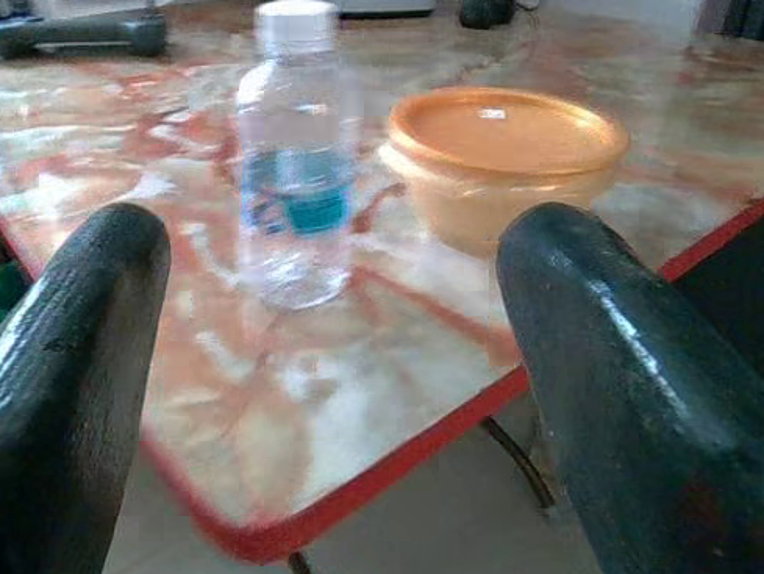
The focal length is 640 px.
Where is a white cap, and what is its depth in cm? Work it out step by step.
Pixel: (291, 27)
Edges: (255, 27), (336, 27)
Size in the image = 336 - 255 = 81 px
Real size ≈ 3.4 cm
Distance from the camera = focal length · real size / size in the image = 640 · 3.4 / 81 = 26.9 cm
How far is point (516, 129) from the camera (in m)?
0.378
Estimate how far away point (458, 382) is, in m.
0.262
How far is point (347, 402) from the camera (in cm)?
25.1
